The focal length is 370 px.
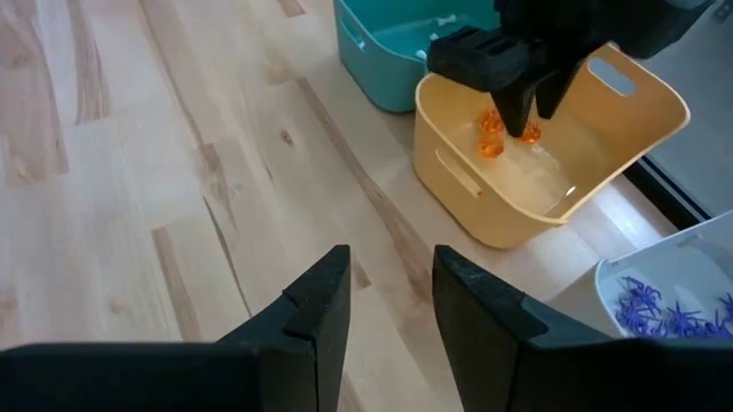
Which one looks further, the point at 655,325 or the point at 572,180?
the point at 572,180

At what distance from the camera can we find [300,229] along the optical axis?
29.3cm

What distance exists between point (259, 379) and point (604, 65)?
403 millimetres

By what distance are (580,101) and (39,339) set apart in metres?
0.472

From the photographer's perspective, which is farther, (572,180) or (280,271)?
(572,180)

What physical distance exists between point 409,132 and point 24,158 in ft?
1.066

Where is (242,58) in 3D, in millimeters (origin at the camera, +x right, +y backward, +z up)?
(-125, -384, 152)

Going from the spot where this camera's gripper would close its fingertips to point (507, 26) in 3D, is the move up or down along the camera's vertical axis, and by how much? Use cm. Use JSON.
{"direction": "up", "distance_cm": 14.1}

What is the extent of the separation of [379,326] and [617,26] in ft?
0.785

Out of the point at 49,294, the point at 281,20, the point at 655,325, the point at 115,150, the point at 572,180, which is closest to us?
the point at 49,294

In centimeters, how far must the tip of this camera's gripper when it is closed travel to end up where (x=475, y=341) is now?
3.6

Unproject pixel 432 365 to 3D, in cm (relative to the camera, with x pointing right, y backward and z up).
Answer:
(4.7, -25.2, -10.8)

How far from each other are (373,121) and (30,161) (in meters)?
0.289

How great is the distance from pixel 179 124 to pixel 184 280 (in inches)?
5.88

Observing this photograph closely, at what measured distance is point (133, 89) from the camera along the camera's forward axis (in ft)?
1.145

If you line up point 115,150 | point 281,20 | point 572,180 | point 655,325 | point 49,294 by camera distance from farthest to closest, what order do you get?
point 281,20, point 572,180, point 115,150, point 655,325, point 49,294

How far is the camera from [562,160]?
35.0 cm

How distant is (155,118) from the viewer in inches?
13.16

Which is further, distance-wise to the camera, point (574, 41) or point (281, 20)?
point (281, 20)

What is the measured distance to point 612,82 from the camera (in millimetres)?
337

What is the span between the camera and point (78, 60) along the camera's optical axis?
14.19 inches

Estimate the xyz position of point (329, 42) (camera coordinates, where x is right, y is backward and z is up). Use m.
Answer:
(-0.038, -0.410, 0.179)

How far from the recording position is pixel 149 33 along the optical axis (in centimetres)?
39.0

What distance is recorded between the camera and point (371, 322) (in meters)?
0.263

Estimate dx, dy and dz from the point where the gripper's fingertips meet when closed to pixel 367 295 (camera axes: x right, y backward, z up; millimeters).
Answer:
(-8, -163, -47)

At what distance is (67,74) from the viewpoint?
13.77 inches

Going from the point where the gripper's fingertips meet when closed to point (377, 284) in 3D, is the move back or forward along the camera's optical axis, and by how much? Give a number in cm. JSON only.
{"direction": "forward", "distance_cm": 16.8}
